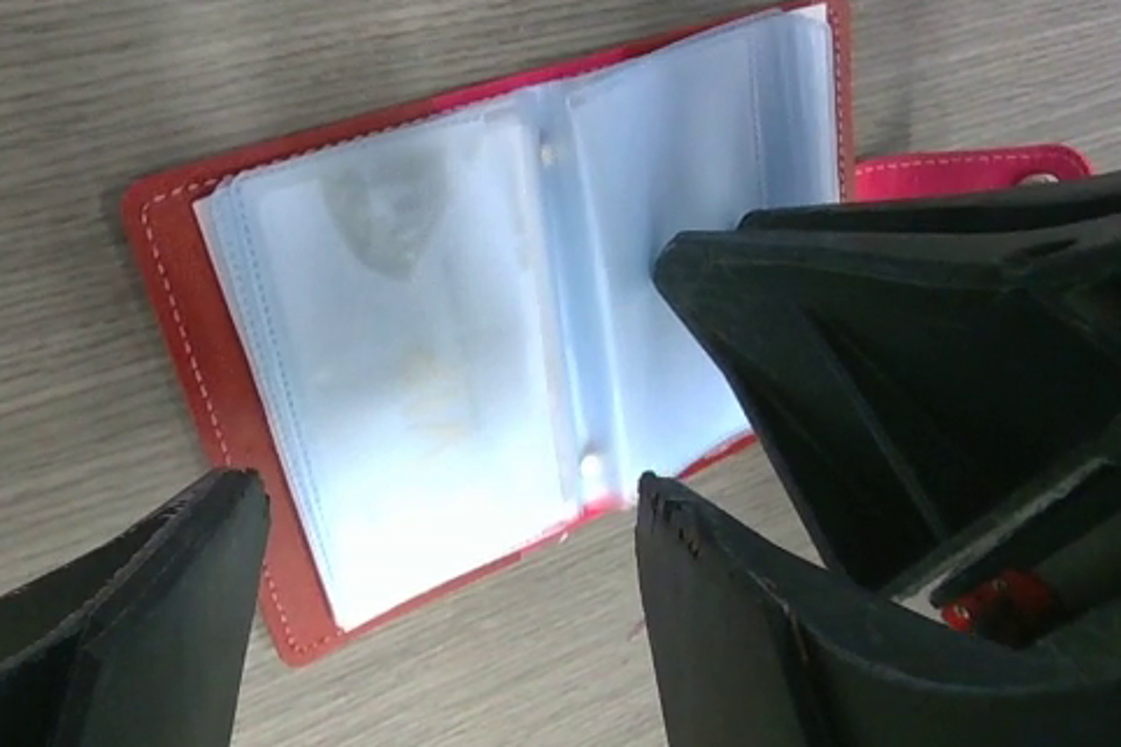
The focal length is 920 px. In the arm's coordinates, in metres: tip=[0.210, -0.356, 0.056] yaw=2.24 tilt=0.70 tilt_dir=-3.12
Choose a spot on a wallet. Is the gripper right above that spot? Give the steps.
Wallet: pixel (415, 322)
Spot straight below the gripper: (369, 427)
Error right in the picture: about 0.009 m
Error up in the picture: about 0.020 m
Picture right, in the arm's axes = (cos(yaw), sin(yaw)) = (cos(2.24), sin(2.24)) = (-0.620, 0.784)
Picture up, in the arm's axes = (-sin(yaw), cos(yaw)) = (-0.784, -0.620)
Move = error right * picture right + error up * picture up = 0.009 * (-0.620, 0.784) + 0.020 * (-0.784, -0.620) = (-0.021, -0.005) m
Goal = tip + move = (0.210, -0.356) + (-0.021, -0.005) = (0.189, -0.361) m
Length of the move = sqrt((-0.021)^2 + (-0.005)^2) = 0.022 m
Lined up (within 0.02 m)? 0.022 >= 0.02, so no
